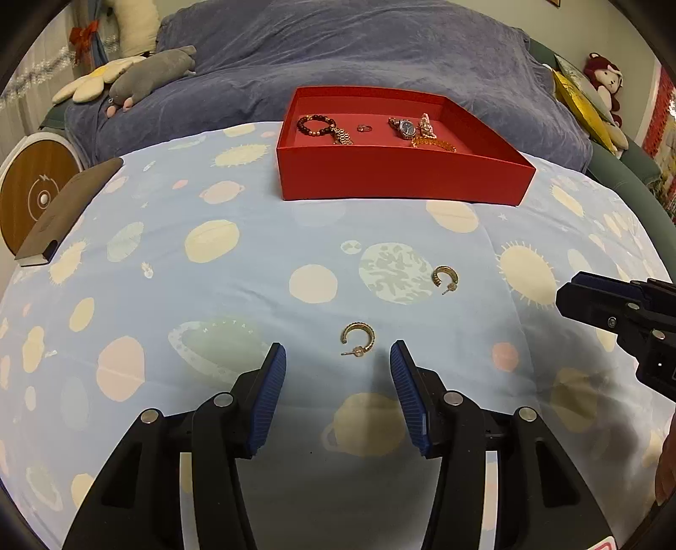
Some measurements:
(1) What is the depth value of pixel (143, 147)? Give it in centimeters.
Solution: 62.1 centimeters
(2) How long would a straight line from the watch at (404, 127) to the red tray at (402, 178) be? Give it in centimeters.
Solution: 15.1 centimeters
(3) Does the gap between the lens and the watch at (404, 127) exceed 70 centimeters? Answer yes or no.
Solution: no
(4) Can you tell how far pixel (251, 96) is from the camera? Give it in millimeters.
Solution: 594 millimeters
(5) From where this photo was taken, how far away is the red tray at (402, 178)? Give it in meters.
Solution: 0.197 meters
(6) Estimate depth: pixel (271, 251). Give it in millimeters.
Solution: 174 millimeters
